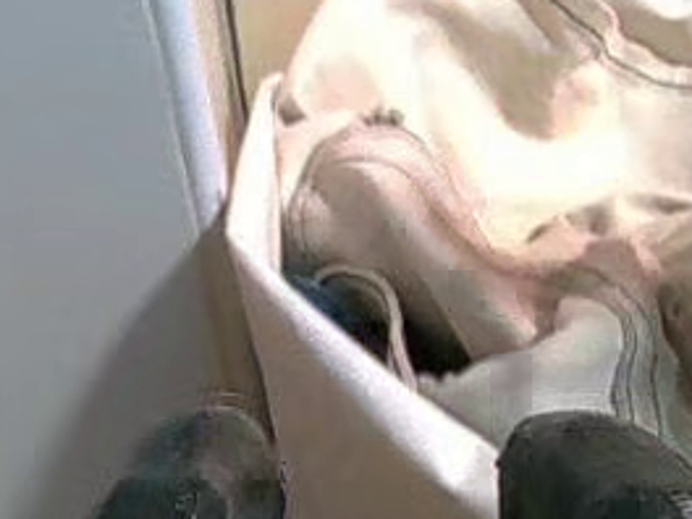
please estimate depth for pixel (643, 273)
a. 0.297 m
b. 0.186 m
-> a. 0.297 m
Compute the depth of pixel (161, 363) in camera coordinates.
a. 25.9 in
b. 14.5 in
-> b. 14.5 in
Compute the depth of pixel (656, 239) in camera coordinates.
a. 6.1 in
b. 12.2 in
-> b. 12.2 in
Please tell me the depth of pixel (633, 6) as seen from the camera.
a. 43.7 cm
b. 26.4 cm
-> a. 43.7 cm
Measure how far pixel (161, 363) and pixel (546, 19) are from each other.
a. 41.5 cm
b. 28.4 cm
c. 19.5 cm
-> c. 19.5 cm
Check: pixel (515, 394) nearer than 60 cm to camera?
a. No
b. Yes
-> b. Yes
